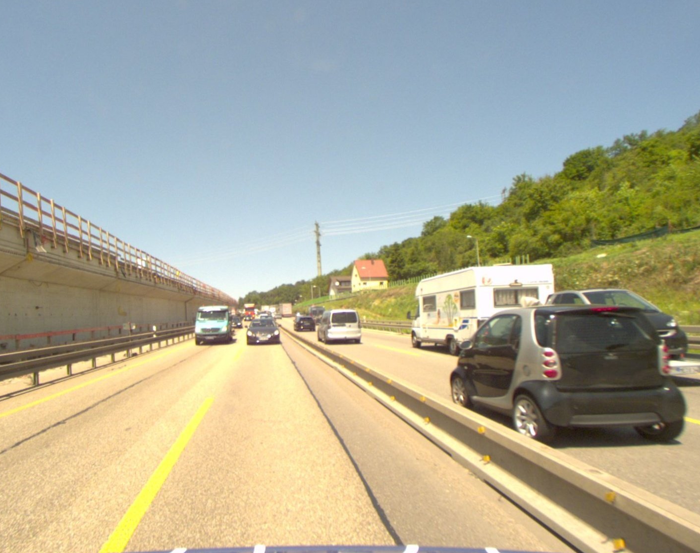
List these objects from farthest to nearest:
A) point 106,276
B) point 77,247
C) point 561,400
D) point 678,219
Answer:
point 678,219, point 106,276, point 77,247, point 561,400

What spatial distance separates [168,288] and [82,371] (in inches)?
1006

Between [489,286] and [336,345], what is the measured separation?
1139 cm

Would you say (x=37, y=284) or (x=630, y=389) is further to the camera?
(x=37, y=284)

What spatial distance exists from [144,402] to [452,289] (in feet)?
34.5

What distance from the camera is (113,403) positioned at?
319 inches

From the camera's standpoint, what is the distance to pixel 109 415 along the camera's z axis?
7076mm

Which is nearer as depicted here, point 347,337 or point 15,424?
point 15,424

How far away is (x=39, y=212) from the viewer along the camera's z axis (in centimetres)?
1551

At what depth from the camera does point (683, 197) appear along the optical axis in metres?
61.5

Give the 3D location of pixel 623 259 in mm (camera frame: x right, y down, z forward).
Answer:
(20254, -968, 40288)

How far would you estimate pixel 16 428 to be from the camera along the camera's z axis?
19.9 feet

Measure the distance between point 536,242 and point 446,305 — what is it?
58598 millimetres

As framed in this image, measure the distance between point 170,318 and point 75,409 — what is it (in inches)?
1487

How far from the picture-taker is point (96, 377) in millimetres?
12088

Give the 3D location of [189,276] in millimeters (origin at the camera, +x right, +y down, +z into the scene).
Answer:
(-18669, -116, 49256)

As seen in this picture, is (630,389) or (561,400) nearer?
(630,389)

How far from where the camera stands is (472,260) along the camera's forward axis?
8274cm

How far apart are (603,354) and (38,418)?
8.14 m

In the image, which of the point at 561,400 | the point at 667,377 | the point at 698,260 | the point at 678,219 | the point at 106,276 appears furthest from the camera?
the point at 678,219

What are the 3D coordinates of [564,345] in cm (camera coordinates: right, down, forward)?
(203, 72, 496)

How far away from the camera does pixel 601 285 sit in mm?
38309

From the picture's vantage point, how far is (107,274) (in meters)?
22.7
